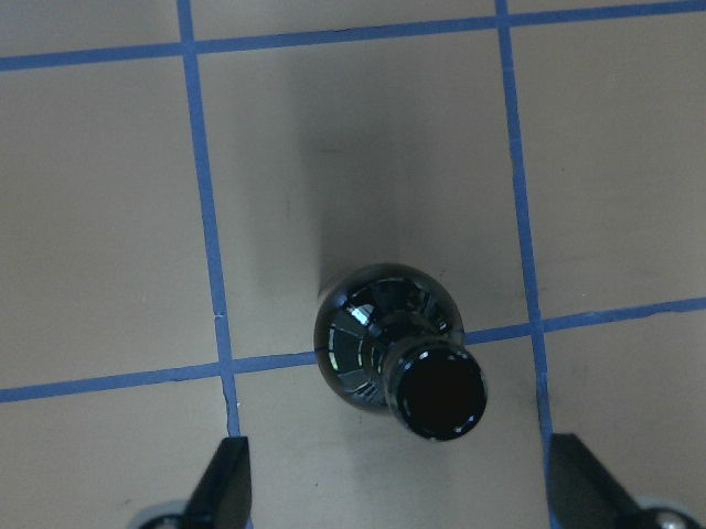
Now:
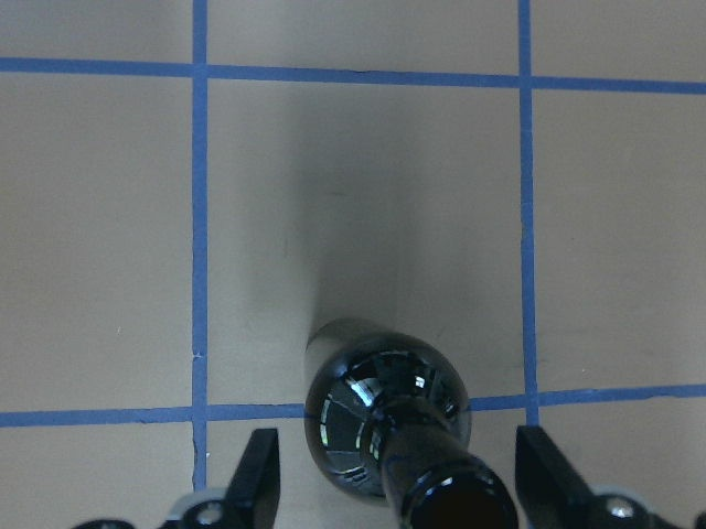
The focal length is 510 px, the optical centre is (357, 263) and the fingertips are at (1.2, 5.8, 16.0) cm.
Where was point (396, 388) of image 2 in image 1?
[391, 305]
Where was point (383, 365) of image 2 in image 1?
[380, 292]
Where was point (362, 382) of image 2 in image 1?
[361, 308]
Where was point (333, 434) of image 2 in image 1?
[341, 358]
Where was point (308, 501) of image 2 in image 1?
[335, 438]
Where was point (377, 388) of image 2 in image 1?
[373, 308]
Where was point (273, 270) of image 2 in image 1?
[278, 230]
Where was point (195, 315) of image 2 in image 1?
[212, 279]
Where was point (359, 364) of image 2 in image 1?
[357, 292]
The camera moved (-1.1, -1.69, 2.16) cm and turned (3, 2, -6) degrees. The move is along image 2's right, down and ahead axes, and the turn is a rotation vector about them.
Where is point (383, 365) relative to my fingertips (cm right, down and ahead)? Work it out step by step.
Match in image 1: (380, 292)
Lens distortion: small
Without the rotation = (380, 292) rotated by (-3, -2, 6) degrees = (358, 320)
Shift in y = 320 - 365 = -45 px
Pixels from centre = 320 - 263 = 57 px
Depth = (focal length * move down - pixels from centre * move ahead) / shift = (510 * (-1.69) - 57 * 2.16) / (-45) = (-861.9 - 123.12) / (-45) = -985.02 / (-45) = 21.9 cm
Right of the camera = (x - centre x) * depth / focal length = (383 - 357) * 21.9 / 510 = 1.1 cm
Down from the camera = (y - centre y) * depth / focal length = (365 - 263) * 21.9 / 510 = 4.4 cm
Offset = (right, down, depth) - fingertips = (1.1, 4.4, 21.9) - (1.2, 5.8, 16.0) = (-0.1, -1.4, 5.9) cm
If I closed now, would that point be between the fingertips? no
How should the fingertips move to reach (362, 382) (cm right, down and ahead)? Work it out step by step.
Match in image 1: (361, 308)
Lens distortion: small
Without the rotation = (361, 308) rotated by (-3, -2, 6) degrees = (337, 334)
Shift in y = 334 - 382 = -48 px
Pixels from centre = 334 - 263 = 71 px
Depth = (focal length * move down - pixels from centre * move ahead) / shift = (510 * (-1.69) - 71 * 2.16) / (-48) = (-861.9 - 153.36) / (-48) = -1015.26 / (-48) = 21.2 cm
Right of the camera = (x - centre x) * depth / focal length = (362 - 357) * 21.2 / 510 = 0.2 cm
Down from the camera = (y - centre y) * depth / focal length = (382 - 263) * 21.2 / 510 = 4.9 cm
Offset = (right, down, depth) - fingertips = (0.2, 4.9, 21.2) - (1.2, 5.8, 16.0) = (-1.0, -0.9, 5.2) cm
If I closed now, would that point be between the fingertips? no
